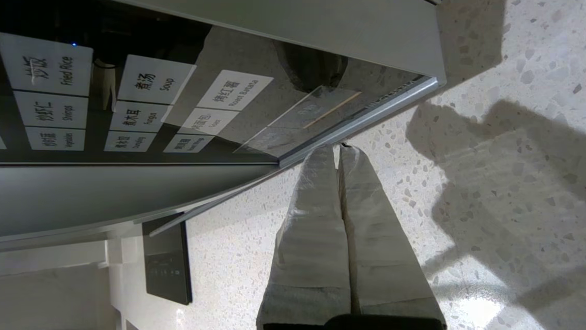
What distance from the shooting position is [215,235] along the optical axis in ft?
1.130

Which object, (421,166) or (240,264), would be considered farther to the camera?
(240,264)

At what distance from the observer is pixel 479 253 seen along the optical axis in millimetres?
118

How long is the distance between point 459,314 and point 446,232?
32 millimetres

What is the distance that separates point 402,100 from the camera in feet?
0.459

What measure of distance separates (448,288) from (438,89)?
79mm

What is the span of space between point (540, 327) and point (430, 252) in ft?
0.139

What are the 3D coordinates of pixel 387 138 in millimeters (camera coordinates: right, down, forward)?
(43, -12, 150)

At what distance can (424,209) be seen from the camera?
0.135 m

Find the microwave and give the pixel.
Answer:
[260, 17]

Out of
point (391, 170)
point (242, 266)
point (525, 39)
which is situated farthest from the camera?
point (242, 266)

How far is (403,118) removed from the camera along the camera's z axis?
143 millimetres

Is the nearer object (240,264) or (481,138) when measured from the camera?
(481,138)

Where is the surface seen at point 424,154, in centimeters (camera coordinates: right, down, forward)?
(5.4, -0.4, 13.6)

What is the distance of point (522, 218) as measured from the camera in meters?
0.109

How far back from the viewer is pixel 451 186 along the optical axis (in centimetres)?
12.6

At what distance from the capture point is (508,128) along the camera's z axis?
112mm
